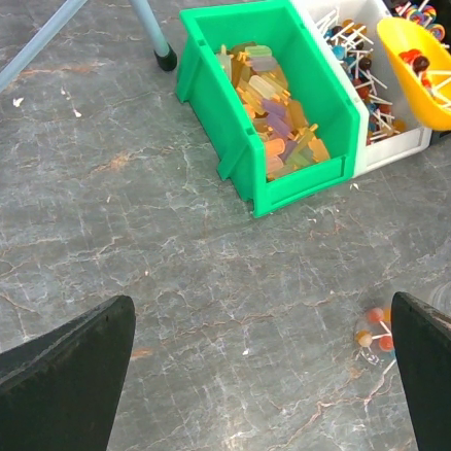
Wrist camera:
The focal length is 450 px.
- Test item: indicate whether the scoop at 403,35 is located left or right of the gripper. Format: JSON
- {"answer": "right"}
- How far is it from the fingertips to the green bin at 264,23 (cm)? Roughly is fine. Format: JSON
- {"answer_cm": 36}
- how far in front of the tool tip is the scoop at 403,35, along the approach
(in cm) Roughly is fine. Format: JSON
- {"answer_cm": 32}
